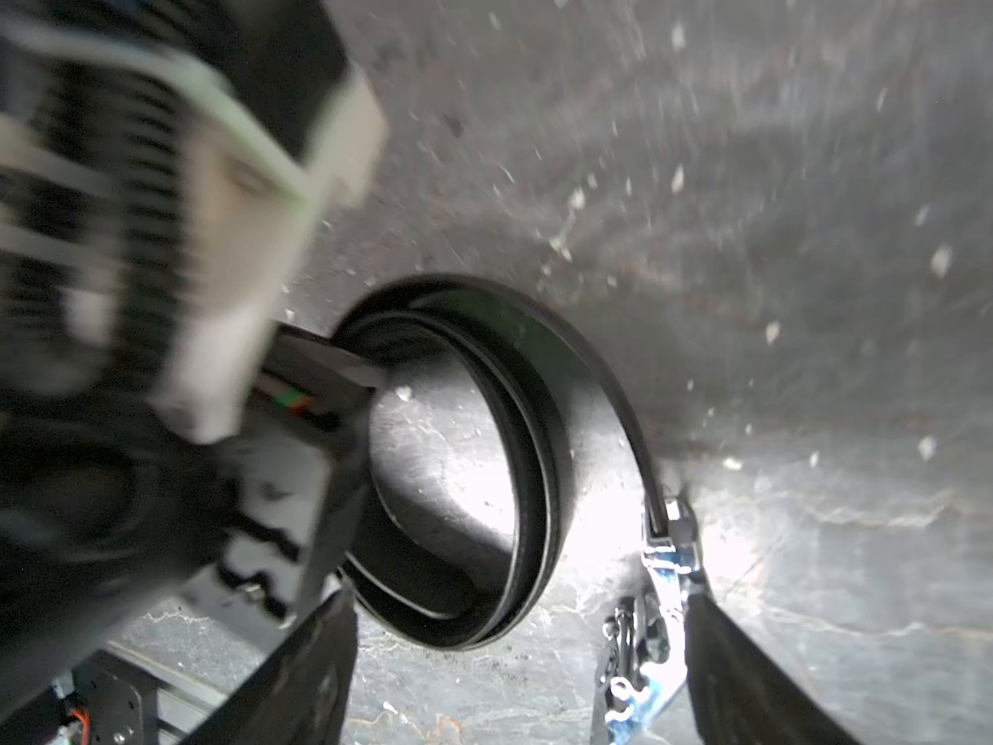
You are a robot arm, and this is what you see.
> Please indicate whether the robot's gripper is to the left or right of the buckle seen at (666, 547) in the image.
Left
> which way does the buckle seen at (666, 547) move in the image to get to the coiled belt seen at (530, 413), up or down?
Up
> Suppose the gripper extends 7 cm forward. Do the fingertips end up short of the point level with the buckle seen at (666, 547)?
No
